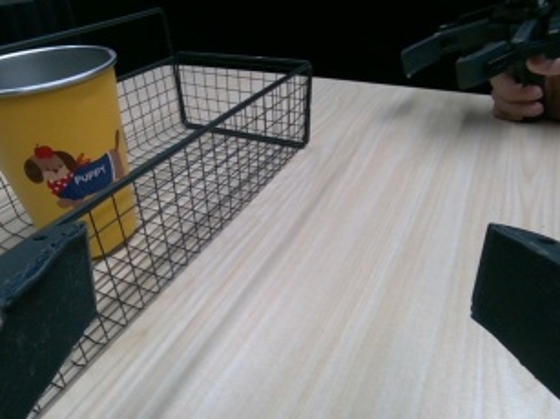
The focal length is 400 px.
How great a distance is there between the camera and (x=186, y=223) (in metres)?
0.281

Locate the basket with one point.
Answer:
(245, 128)

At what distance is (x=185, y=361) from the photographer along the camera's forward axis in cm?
18.7

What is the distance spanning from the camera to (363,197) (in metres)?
0.304

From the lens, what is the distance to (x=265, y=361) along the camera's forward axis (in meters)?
0.187

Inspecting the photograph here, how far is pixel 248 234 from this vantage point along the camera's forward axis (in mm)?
270

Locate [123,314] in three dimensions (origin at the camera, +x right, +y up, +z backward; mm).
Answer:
(-86, -57, -210)

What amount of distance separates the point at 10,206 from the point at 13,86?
12.0cm

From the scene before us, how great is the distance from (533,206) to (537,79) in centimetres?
16.8

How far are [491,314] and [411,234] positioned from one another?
0.593 feet

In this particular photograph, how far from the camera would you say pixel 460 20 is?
40.6 centimetres

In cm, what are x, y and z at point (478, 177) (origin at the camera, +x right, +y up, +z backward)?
(15.6, 2.5, -32.5)

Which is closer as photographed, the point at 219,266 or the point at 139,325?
the point at 139,325

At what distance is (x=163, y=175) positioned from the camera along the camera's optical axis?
338 mm

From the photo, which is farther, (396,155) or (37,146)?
(396,155)

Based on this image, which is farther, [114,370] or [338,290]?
[338,290]

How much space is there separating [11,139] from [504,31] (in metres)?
0.402

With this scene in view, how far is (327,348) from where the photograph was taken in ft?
0.632
